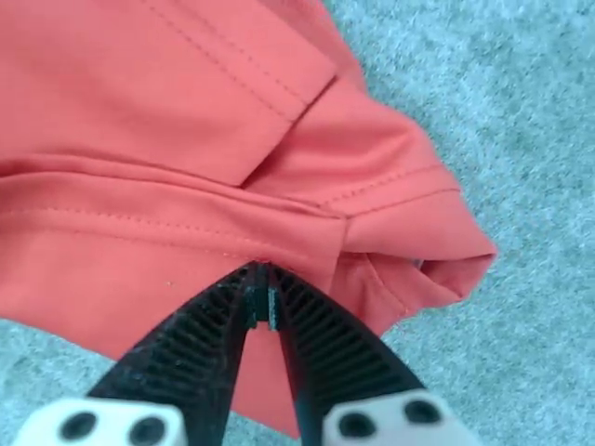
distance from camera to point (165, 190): 14cm
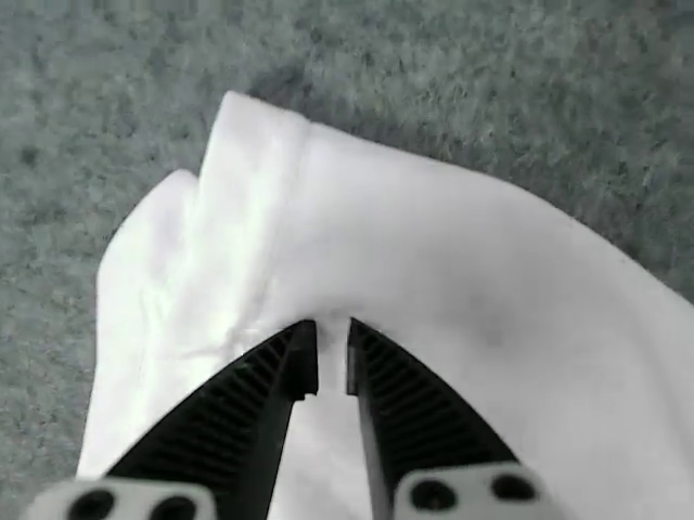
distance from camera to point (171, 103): 12cm
